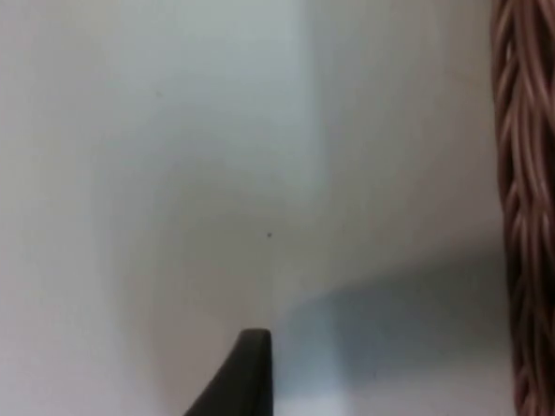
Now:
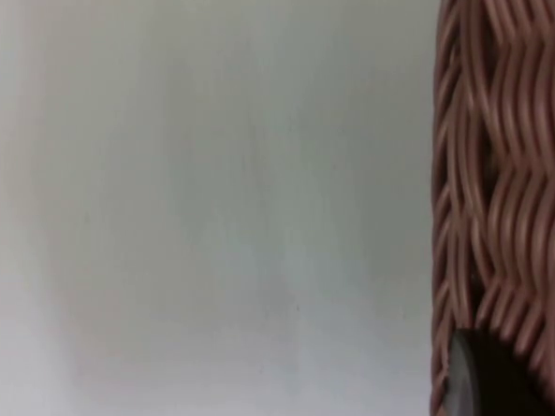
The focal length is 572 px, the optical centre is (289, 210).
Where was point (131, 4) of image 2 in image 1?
out of view
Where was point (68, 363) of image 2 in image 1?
out of view
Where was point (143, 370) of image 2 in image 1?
out of view
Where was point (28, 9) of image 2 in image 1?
out of view
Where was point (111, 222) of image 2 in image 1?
[304, 229]
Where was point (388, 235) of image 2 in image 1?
out of view
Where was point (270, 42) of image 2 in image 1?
out of view
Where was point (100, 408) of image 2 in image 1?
out of view
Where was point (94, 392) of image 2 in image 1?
out of view
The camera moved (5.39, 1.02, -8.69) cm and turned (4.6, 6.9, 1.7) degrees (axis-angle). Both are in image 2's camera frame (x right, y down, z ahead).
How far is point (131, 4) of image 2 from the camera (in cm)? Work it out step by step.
In image 1: out of view, so can't triangulate
Depth by eye ≈ 21.6 cm
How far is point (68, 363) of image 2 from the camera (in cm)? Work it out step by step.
In image 1: out of view, so can't triangulate
Depth by eye ≈ 20.8 cm
